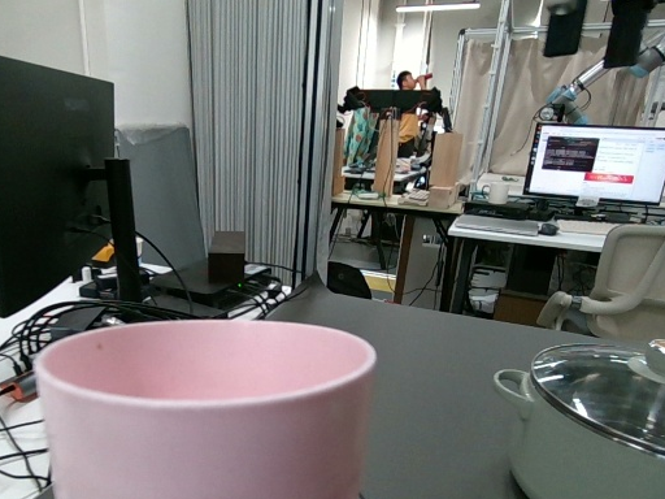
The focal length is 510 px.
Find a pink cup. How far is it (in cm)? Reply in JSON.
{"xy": [209, 467], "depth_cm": 7.6}
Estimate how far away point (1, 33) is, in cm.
211.7
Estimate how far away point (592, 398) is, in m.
0.49
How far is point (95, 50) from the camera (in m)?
1.97
